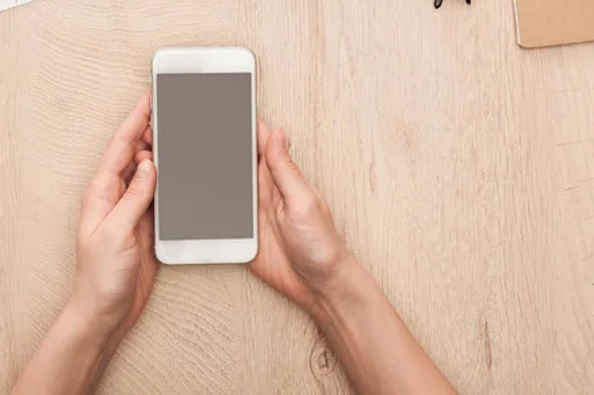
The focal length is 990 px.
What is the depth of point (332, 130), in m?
0.65
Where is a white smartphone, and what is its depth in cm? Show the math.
Pixel: (206, 156)
Edges: (200, 48), (206, 261)
Size in the image = √((206 - 200)² + (261 - 48)²) = 213 px
Real size ≈ 13.7 cm
Depth = focal length × real size / size in the image = 990 × 13.7 / 213 = 63.7 cm
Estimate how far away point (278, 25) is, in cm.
64.6
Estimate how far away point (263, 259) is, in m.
0.65
